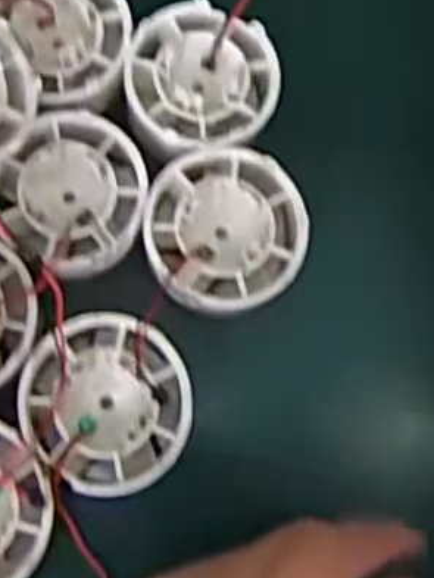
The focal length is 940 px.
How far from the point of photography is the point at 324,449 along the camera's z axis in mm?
439

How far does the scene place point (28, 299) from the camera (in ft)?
0.97

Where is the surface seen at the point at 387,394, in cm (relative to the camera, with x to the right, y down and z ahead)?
(7.4, 4.5, 43.8)

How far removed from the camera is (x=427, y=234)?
0.43 m

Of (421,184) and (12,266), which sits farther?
(421,184)

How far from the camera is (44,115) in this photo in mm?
305

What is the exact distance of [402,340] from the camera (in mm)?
437

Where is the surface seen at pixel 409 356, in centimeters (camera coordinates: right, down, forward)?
(8.4, 2.8, 43.6)

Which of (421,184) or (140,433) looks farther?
(421,184)

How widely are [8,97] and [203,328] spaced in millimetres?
173

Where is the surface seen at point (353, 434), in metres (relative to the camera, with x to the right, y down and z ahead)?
(0.059, 0.062, 0.439)

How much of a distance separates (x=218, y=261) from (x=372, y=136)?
142mm

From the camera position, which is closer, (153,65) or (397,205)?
(153,65)

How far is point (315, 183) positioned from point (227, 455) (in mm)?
127

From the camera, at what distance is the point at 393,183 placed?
1.409 feet

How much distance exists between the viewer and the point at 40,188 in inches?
12.22

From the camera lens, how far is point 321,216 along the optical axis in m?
0.43

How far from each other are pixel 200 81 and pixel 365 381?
0.567 ft

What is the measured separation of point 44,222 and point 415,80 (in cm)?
19.6

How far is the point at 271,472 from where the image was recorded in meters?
0.44

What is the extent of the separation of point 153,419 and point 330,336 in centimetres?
16.0
